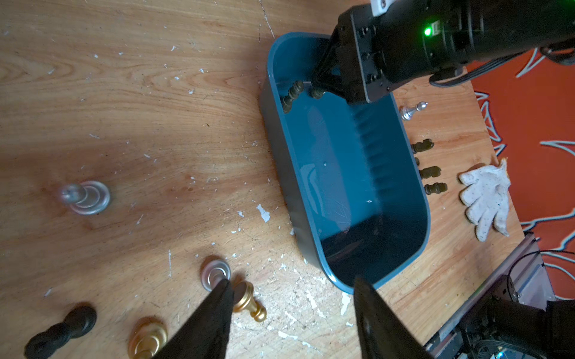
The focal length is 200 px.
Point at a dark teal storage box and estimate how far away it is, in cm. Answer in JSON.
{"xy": [348, 173], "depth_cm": 27.9}
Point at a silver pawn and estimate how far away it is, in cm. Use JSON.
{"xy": [86, 197], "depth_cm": 14.7}
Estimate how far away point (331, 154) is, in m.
0.273
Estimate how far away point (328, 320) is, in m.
0.229
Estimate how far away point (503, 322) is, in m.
0.337
